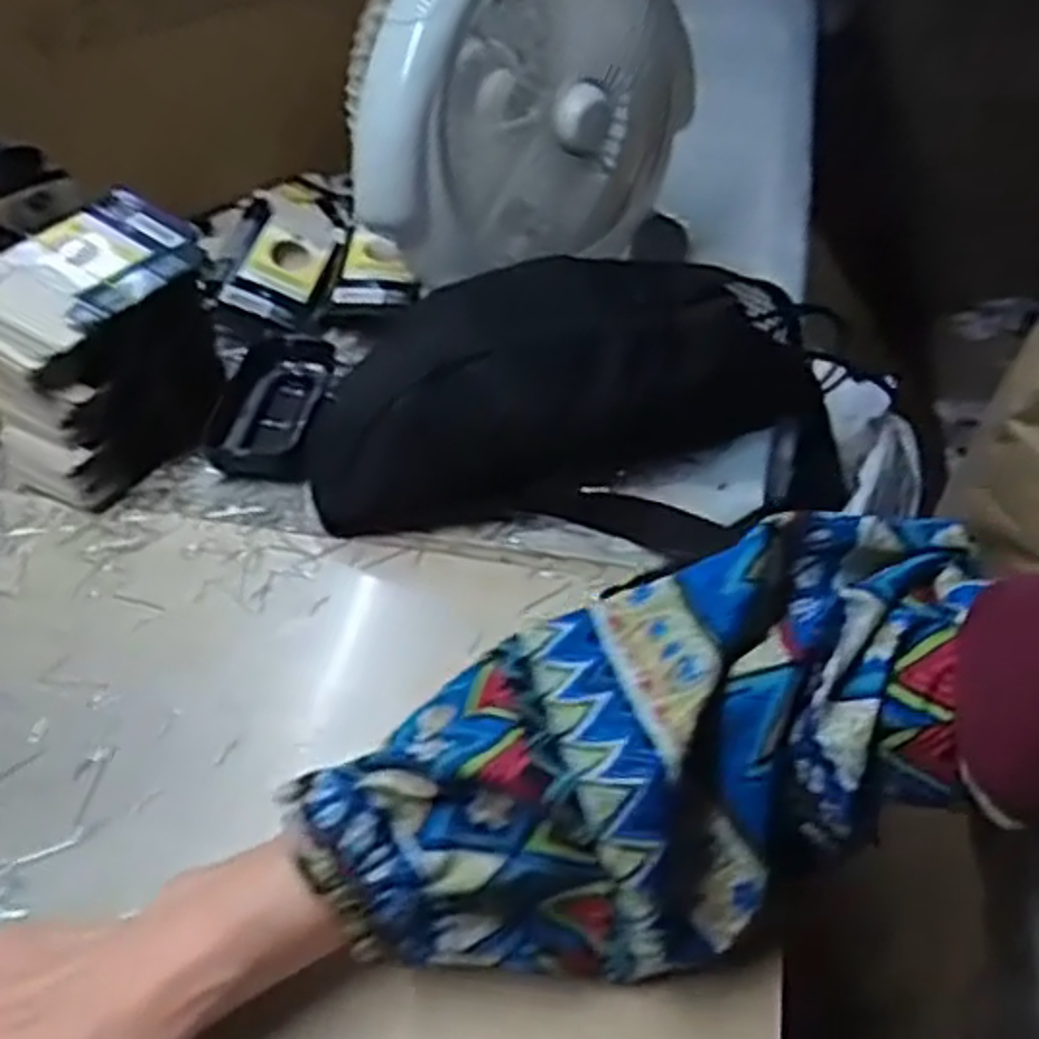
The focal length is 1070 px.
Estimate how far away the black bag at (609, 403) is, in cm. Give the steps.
Endpoints: (309, 438), (839, 459)
Physical span ≈ 28.2 cm
Span in pixels = √((839 - 309)² + (459 - 438)²) = 530 px
Distance from the camera = focal length · physical span / span in pixels = 1070 · 28.2 / 530 = 56.9 cm
